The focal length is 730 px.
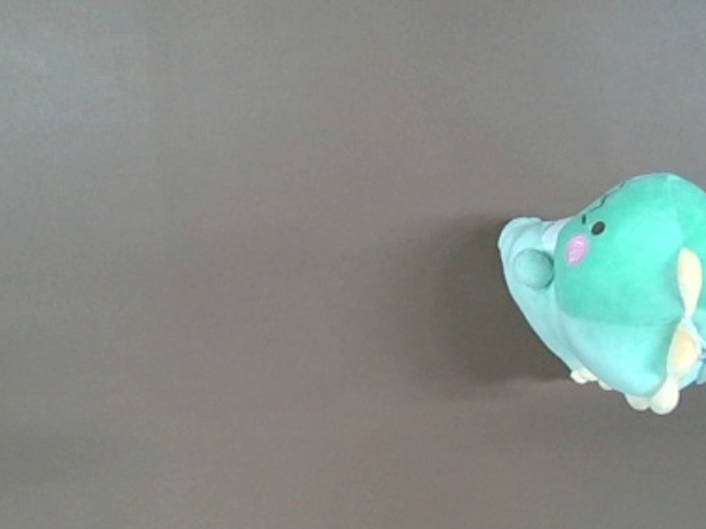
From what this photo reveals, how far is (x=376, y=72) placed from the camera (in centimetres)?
53.6

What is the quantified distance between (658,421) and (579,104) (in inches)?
10.12

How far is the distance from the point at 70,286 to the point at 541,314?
353 mm

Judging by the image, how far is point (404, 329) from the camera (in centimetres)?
56.3

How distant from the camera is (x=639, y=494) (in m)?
0.582

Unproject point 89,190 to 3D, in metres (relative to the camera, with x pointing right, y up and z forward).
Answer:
(-0.199, 0.055, 0.549)

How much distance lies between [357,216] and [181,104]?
0.505 ft

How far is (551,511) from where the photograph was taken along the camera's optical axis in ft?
1.920

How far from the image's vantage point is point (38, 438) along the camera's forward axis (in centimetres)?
57.7

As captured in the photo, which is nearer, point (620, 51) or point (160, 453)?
point (620, 51)

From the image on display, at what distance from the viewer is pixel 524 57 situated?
534mm

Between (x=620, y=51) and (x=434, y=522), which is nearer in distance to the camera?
(x=620, y=51)

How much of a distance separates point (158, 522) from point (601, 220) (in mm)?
424

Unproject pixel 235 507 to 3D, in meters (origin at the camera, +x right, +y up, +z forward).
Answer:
(-0.096, -0.200, 0.586)

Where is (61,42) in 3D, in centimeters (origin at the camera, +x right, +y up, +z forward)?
(-21.2, 16.1, 53.4)

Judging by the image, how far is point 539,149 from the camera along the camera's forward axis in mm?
543

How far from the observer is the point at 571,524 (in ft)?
1.925

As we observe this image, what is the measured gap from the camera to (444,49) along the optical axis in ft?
1.751

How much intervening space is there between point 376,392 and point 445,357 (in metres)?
0.062

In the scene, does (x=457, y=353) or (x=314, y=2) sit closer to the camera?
(x=314, y=2)

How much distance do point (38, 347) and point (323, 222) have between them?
0.809ft
